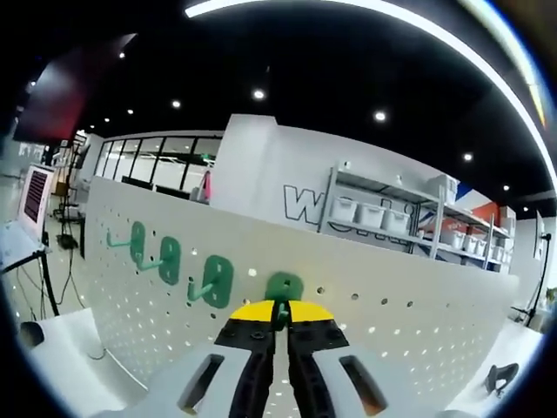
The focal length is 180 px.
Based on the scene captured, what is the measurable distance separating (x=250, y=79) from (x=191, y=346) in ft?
9.96

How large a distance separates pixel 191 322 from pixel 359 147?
9.549 ft

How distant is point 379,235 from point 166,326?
8.798 feet

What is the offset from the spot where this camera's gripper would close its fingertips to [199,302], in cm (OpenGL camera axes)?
(-8.1, -1.8, -0.5)

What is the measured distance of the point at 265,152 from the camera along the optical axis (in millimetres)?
2456

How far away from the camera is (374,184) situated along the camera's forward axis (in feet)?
6.67

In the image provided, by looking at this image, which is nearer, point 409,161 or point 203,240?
point 203,240

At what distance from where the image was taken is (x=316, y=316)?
8.7 cm

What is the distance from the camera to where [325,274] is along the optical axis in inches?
4.71

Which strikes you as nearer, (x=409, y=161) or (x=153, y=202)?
(x=153, y=202)

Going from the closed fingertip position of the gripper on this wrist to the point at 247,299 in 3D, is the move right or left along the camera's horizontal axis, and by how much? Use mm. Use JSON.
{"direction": "left", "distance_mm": 37}

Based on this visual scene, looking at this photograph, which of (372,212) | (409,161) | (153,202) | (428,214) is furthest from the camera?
(409,161)

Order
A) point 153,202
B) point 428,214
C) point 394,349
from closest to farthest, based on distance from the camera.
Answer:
point 394,349 < point 153,202 < point 428,214

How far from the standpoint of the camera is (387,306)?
0.364 ft

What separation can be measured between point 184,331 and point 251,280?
9.8 centimetres

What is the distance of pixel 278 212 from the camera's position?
8.478 ft

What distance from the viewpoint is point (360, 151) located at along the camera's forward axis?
8.150ft

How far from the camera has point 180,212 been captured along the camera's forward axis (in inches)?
5.45

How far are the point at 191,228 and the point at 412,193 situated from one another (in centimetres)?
248.9

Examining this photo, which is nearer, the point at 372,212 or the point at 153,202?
the point at 153,202

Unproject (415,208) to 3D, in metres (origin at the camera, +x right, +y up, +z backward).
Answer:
(2.067, 0.110, -2.295)

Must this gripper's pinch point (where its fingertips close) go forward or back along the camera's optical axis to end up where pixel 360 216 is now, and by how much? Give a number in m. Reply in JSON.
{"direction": "forward", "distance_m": 1.806}

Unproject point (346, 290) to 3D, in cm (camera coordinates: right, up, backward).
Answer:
(4.6, -5.3, -11.7)

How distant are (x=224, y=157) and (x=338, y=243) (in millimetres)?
2664

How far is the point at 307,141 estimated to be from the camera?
8.532 ft

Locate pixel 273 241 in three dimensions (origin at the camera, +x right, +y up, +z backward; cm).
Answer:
(-0.5, -1.8, -12.6)

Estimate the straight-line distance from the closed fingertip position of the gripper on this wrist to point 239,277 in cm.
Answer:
4.3
